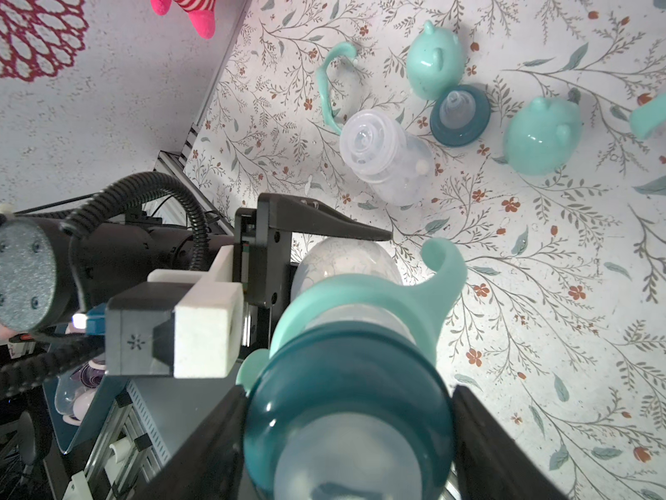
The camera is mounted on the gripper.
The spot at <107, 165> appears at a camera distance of 62.0 cm.
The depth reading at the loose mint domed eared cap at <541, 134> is 24.9 cm.
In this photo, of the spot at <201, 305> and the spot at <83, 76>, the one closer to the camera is the spot at <201, 305>.
